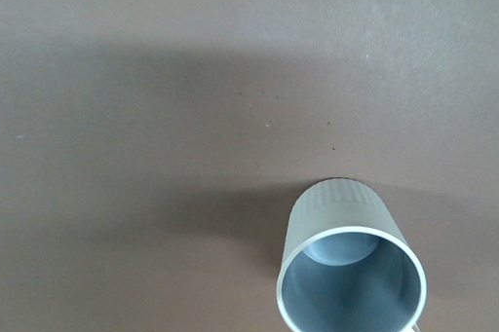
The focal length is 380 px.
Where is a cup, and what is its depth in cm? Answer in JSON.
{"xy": [351, 282], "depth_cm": 27.9}
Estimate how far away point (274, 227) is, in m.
0.29
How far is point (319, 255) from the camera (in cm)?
30.1
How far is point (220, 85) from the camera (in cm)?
25.5
